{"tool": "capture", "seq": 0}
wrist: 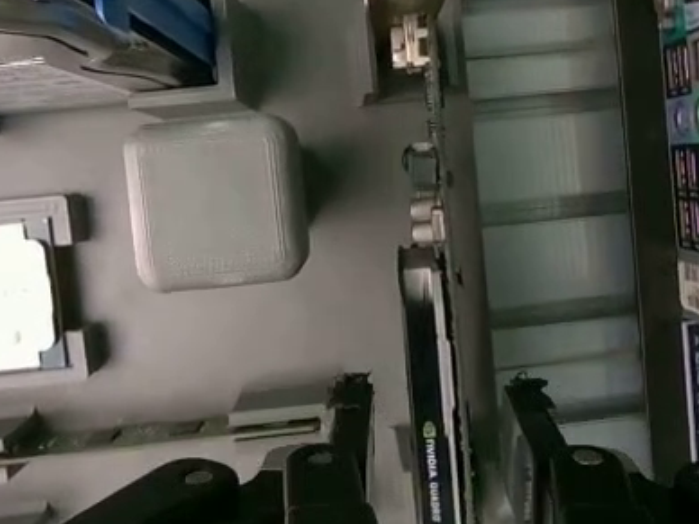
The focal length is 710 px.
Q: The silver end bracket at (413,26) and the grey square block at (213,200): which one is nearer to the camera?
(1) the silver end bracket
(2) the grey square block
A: (2) the grey square block
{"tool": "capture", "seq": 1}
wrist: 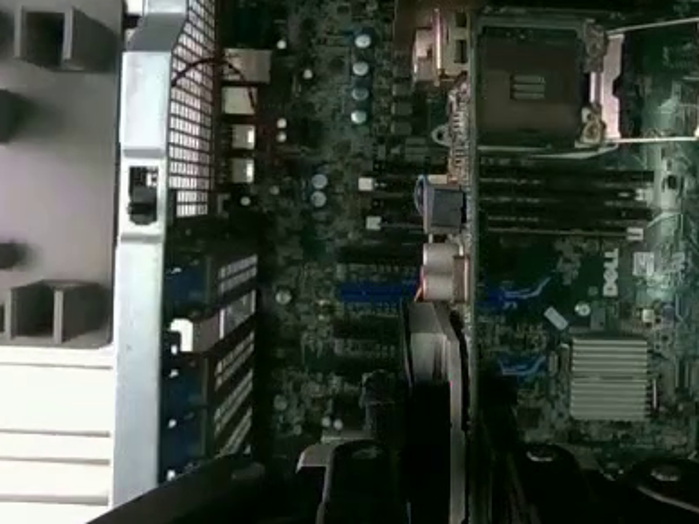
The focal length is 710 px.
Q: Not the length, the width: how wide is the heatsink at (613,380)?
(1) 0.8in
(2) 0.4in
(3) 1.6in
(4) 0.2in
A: (3) 1.6in
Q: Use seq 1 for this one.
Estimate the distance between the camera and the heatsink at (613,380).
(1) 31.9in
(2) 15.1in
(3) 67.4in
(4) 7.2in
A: (2) 15.1in
